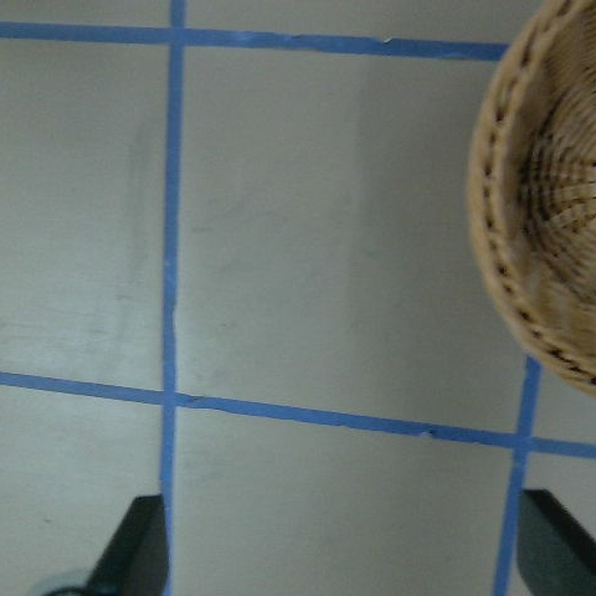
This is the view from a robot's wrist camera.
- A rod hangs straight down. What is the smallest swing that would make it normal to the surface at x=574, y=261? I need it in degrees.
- 8 deg
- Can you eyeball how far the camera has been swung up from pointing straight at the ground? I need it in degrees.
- 13 deg
